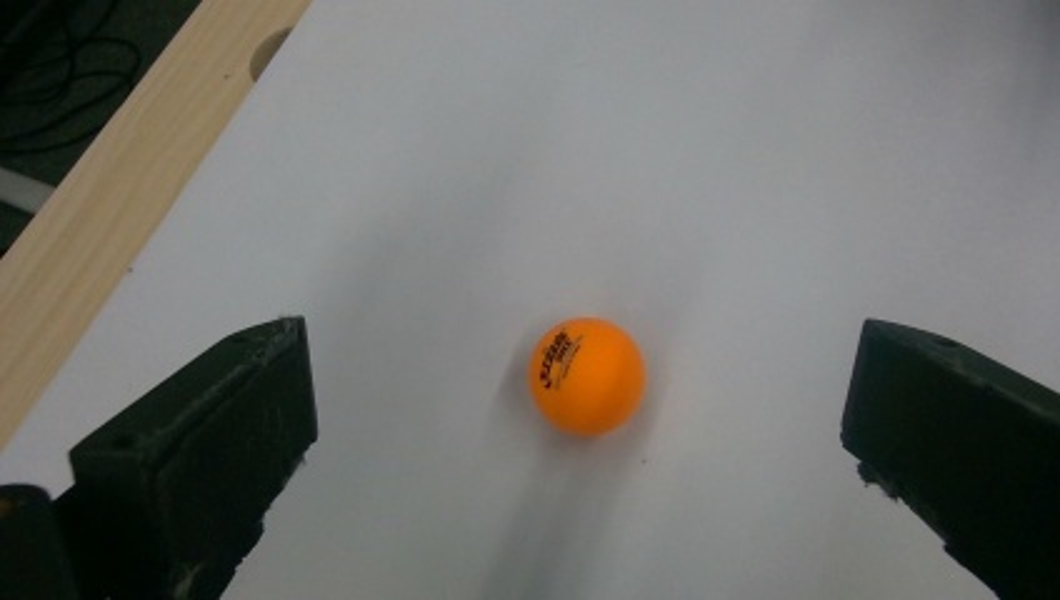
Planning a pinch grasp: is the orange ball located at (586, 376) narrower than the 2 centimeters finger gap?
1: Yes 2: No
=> 2
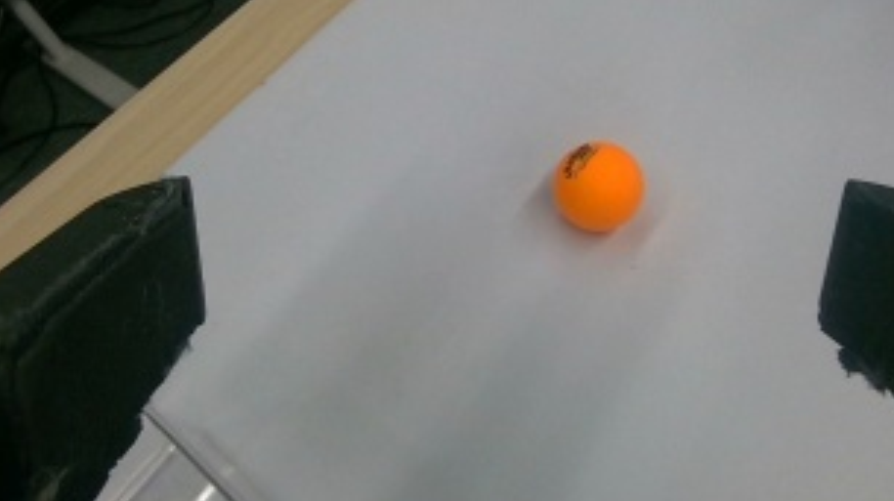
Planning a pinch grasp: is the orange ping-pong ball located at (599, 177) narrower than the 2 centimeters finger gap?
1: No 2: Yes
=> 1
